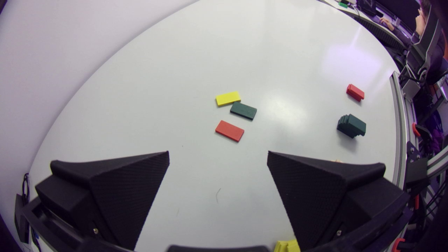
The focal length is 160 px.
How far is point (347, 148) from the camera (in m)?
0.206
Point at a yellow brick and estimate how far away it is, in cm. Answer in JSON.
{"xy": [228, 98], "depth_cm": 28.3}
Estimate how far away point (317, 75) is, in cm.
29.9
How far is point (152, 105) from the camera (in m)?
0.307
